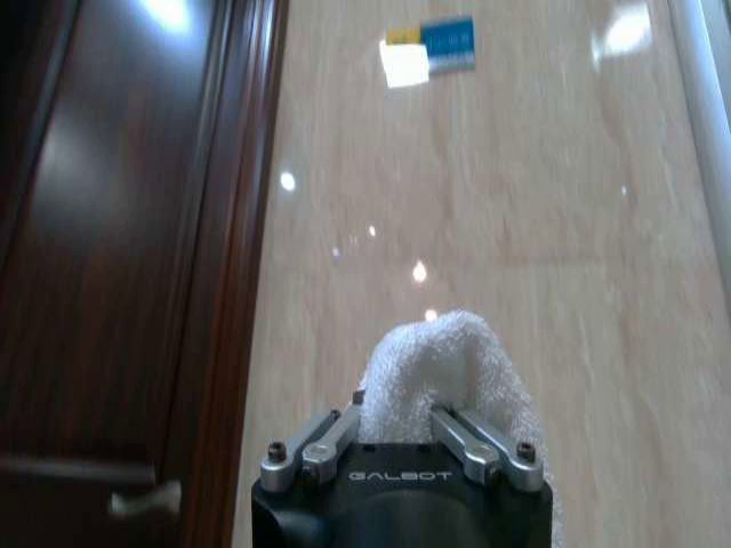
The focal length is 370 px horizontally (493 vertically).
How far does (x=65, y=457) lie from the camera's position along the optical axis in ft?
1.944

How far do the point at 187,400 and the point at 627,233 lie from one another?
1.965 ft

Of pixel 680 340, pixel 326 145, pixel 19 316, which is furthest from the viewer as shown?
pixel 19 316

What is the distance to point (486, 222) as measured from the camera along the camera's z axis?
0.435 metres

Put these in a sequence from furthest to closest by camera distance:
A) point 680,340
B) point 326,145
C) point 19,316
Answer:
point 19,316, point 326,145, point 680,340

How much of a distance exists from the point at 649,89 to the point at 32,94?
3.872 feet

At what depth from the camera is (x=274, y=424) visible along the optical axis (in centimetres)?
43.3

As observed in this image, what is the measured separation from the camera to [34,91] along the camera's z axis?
33.59 inches

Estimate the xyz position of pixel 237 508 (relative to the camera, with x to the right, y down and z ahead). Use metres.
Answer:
(-0.145, 0.190, 0.411)

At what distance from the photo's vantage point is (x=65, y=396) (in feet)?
2.041

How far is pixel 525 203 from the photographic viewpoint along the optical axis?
1.404ft

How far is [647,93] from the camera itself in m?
0.425

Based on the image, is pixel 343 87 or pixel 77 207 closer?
pixel 343 87

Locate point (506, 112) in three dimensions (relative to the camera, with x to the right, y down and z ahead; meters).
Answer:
(0.173, -0.157, 0.468)

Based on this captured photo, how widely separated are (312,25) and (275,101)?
0.400 feet

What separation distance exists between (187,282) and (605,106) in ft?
2.062

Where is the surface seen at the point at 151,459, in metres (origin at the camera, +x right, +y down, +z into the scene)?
(-0.325, 0.202, 0.557)

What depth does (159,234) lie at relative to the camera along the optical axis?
2.181 feet

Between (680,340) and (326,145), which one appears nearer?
(680,340)

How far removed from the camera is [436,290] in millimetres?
428

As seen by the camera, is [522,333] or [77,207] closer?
[522,333]

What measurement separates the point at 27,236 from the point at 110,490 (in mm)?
452

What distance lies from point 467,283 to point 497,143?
14.3 cm
